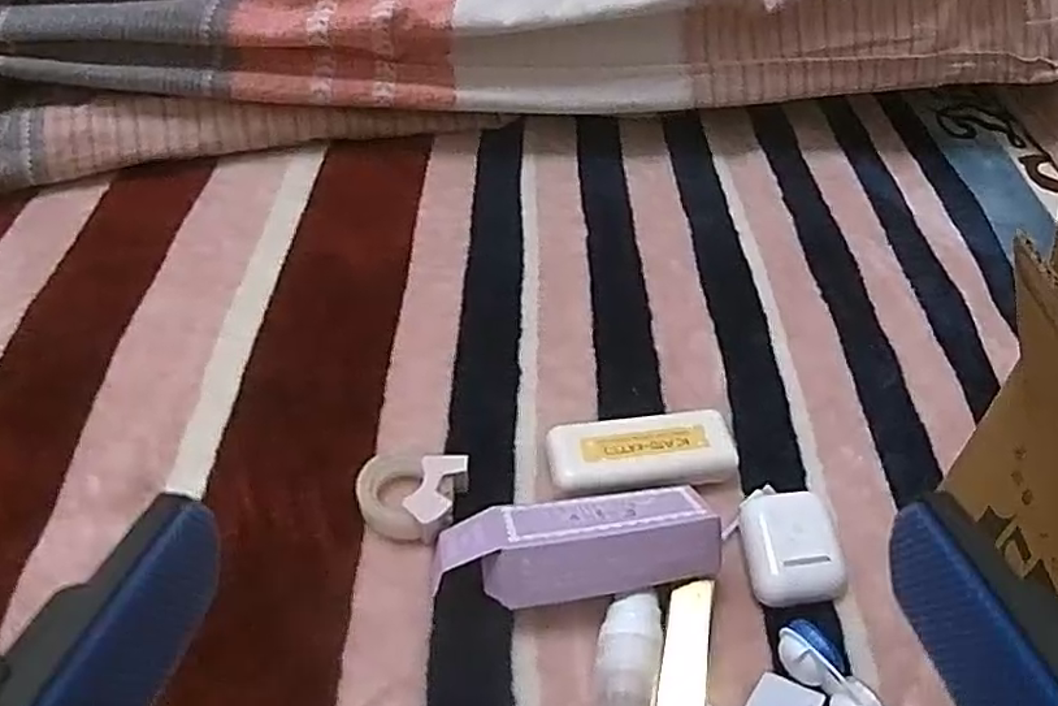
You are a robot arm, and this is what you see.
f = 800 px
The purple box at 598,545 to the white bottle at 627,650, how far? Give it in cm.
4.2 cm
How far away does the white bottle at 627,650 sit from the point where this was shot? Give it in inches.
10.6 in
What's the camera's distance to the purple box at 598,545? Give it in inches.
11.3 in
